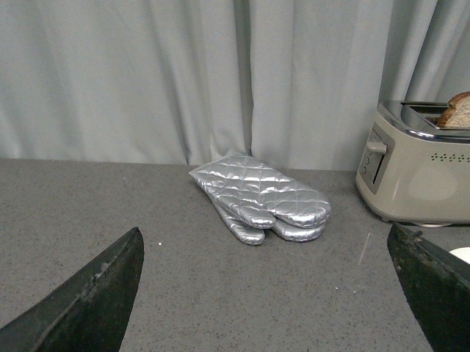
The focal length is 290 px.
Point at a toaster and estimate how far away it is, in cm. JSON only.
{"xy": [413, 174], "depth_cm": 46.8}
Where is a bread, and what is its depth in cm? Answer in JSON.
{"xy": [456, 117], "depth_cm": 46.3}
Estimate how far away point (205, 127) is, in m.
0.657
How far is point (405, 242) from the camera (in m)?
0.089
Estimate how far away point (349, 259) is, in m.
0.462
